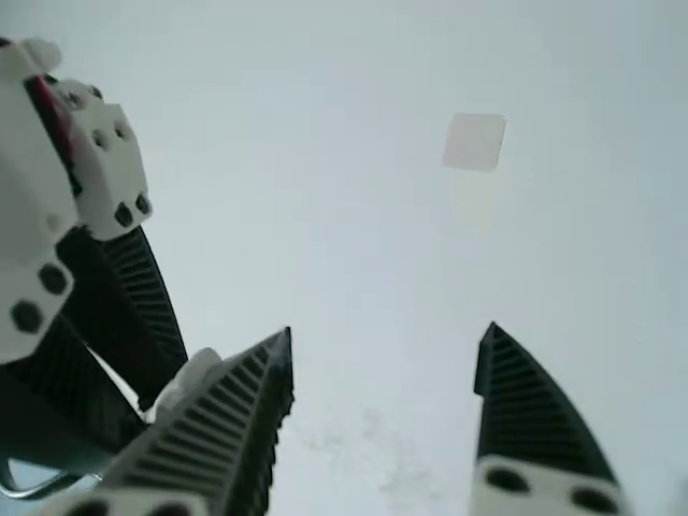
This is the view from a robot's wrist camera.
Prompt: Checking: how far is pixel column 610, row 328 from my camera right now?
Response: 42.4 cm

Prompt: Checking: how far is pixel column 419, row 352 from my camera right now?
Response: 48.9 cm

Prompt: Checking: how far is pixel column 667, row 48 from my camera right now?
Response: 41.0 cm

